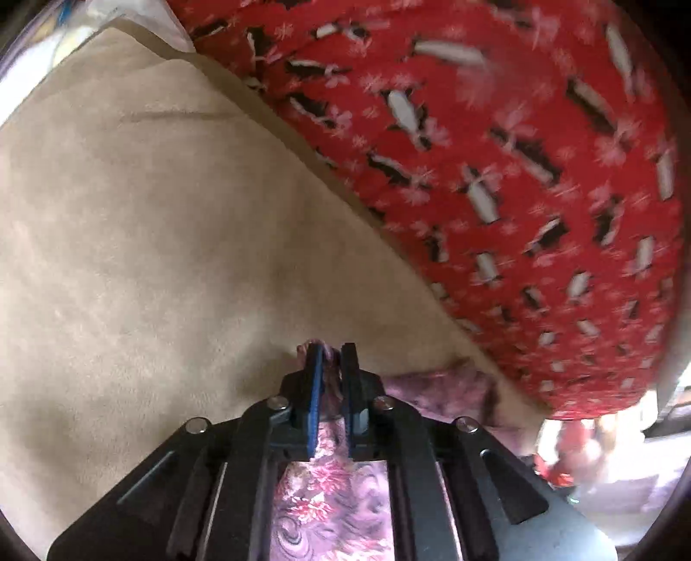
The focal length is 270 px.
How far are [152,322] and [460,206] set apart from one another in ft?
0.70

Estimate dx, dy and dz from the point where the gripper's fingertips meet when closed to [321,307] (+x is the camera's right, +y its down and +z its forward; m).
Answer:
(-0.008, -0.020, 0.038)

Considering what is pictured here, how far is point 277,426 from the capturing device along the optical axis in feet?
0.24

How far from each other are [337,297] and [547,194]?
0.527ft

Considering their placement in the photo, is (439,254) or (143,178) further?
(439,254)

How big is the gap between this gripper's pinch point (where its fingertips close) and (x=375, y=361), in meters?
0.07

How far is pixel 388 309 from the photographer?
0.20m

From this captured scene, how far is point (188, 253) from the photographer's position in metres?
0.13

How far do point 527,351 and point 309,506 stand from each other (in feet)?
1.09

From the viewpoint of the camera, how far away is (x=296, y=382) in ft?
0.31

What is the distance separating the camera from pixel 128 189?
10.8 centimetres

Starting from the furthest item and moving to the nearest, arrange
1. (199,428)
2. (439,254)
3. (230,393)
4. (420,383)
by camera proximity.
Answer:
1. (439,254)
2. (420,383)
3. (230,393)
4. (199,428)

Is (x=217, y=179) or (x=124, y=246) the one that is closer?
(x=124, y=246)

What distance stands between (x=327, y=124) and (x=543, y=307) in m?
0.26

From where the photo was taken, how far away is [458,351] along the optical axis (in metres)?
0.25

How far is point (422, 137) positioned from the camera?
0.15 meters

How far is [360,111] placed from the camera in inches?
5.93

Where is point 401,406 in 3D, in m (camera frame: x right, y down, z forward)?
(0.021, 0.039, 0.077)

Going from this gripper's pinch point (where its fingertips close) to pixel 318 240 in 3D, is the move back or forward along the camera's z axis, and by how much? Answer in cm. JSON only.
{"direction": "forward", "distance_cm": 4.7}

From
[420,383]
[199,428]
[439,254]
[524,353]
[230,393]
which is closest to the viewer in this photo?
[199,428]

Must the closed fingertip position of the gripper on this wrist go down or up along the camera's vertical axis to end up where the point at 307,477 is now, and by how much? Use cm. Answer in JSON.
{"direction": "down", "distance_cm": 6.1}

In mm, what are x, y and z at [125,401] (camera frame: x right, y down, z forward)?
(-111, 63, 99)

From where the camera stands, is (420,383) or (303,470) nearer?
(303,470)

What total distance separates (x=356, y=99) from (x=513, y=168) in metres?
0.11

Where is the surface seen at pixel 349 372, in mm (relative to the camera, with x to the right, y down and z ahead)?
(6, 35, 100)

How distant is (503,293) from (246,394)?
24.2 cm

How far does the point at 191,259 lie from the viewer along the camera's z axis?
12.8 cm
